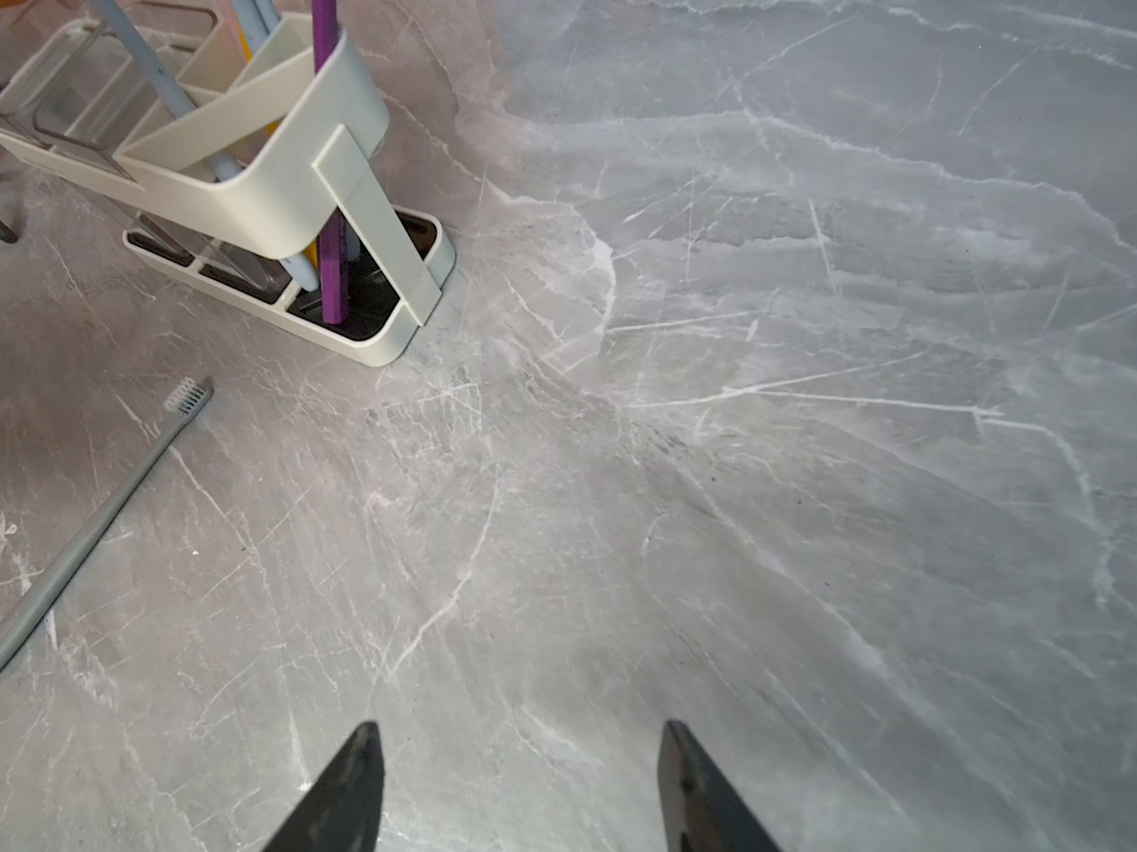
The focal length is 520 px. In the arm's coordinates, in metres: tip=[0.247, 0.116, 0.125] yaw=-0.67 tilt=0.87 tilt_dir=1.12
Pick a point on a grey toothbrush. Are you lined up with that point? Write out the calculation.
Grey toothbrush: pixel (188, 398)
Spot straight below the gripper: (598, 714)
Offset right in the picture ≈ -0.227 m
Offset up in the picture ≈ 0.151 m
Picture right, in the arm's axes = (cos(yaw), sin(yaw)) = (cos(-0.67), sin(-0.67)) = (0.784, -0.621)
Picture up, in the arm's axes = (-sin(yaw), cos(yaw)) = (0.621, 0.784)
Move = offset right × picture right + offset up × picture up = -0.227 × (0.784, -0.621) + 0.151 × (0.621, 0.784) = (-0.084, 0.259) m
Target = tip + move = (0.247, 0.116) + (-0.084, 0.259) = (0.163, 0.375) m
Distance to move = √((-0.084)² + 0.259²) = 0.272 m
Lined up (within 0.02 m)? 0.272 ≥ 0.02, so no
